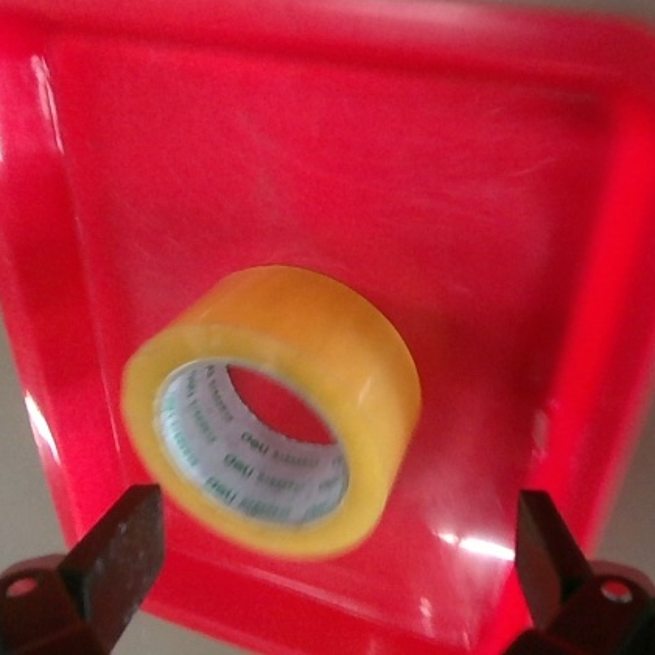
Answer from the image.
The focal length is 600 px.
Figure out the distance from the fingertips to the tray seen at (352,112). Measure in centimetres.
Distance from the claw tips to the tray seen at (352,112) is estimated at 12.7 cm.

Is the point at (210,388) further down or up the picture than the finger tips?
In the picture, the point at (210,388) appears further up.

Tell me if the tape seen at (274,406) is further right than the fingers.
no

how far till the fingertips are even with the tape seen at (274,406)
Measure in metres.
Measured along the approach axis, the fingertips are short of the tape seen at (274,406) by 0.120 m.

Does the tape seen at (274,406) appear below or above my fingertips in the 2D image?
The tape seen at (274,406) appears above the fingertips in the 2D image.

